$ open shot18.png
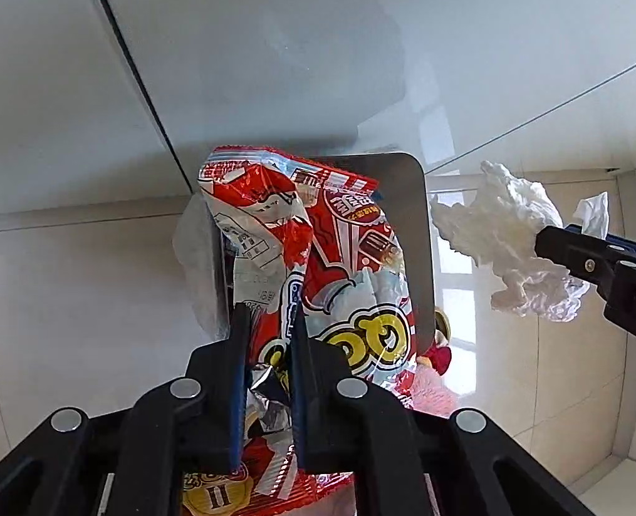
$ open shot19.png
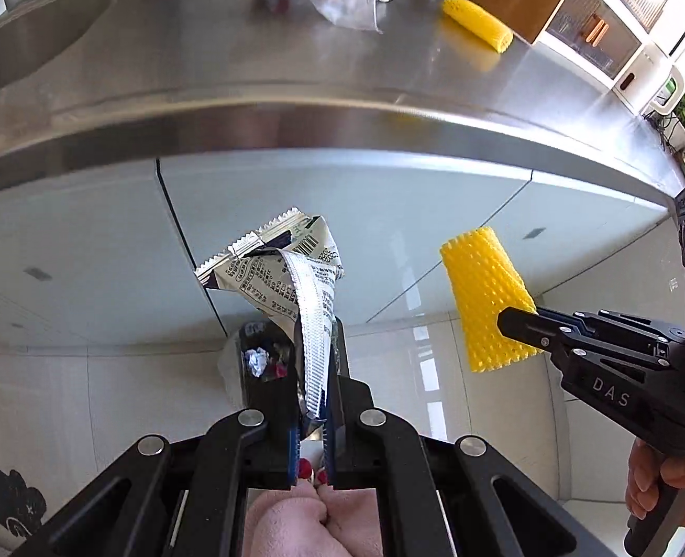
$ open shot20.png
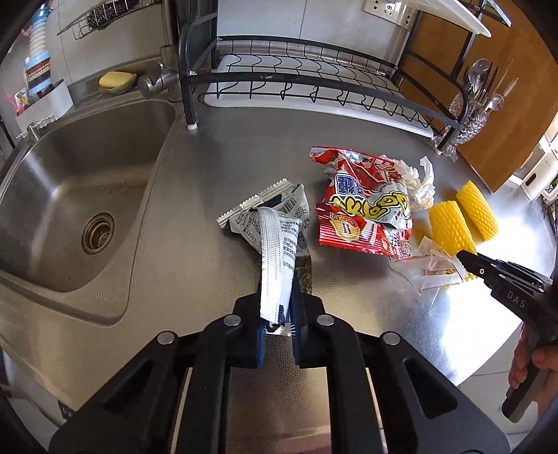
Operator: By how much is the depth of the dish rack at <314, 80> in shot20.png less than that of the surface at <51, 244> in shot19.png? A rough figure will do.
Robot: 54 millimetres.
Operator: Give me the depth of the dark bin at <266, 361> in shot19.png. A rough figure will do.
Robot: Roughly 668 millimetres.
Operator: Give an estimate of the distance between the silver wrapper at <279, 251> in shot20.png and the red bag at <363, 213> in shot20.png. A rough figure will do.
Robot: Roughly 83 millimetres.
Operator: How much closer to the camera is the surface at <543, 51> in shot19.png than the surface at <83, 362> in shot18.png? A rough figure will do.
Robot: 192 millimetres.
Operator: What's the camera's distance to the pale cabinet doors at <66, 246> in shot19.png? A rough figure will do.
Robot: Roughly 250 millimetres.
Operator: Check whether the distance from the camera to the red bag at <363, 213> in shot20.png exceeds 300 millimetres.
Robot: Nope.
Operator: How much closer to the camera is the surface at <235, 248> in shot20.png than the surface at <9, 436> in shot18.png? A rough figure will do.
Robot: 365 millimetres.
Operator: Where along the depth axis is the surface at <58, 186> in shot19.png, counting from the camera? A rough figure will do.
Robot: Roughly 172 millimetres.
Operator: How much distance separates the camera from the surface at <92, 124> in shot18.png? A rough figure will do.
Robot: Roughly 241 millimetres.
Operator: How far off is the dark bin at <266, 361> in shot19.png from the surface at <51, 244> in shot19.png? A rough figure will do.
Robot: Roughly 502 millimetres.
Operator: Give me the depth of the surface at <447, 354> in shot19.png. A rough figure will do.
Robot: Roughly 1002 millimetres.
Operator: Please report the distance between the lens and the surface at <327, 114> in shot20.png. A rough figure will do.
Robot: Roughly 280 millimetres.
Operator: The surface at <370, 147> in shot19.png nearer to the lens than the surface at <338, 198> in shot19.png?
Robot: Yep.
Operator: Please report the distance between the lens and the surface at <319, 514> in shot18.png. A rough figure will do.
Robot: Roughly 381 millimetres.
